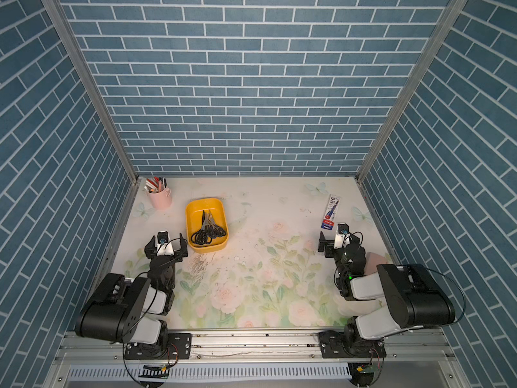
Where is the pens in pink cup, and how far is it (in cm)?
(155, 184), 106.3 cm
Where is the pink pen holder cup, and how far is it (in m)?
(161, 199), 1.063 m
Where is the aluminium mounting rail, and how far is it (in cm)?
(415, 344), 77.6 cm
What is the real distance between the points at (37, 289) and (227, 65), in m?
0.92
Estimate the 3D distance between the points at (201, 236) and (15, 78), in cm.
72.5
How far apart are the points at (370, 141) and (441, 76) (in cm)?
36.6
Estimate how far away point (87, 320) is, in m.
0.43
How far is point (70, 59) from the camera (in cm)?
80.4
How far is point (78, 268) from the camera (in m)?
0.83
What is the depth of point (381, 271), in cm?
52.1
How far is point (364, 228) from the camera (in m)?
1.06
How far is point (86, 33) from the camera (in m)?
0.78
